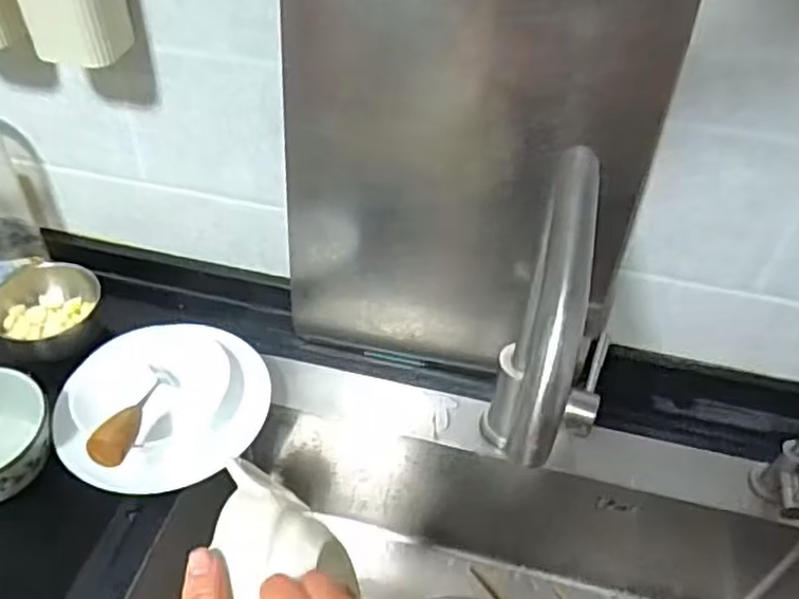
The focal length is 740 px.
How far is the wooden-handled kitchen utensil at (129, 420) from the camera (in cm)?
64.4
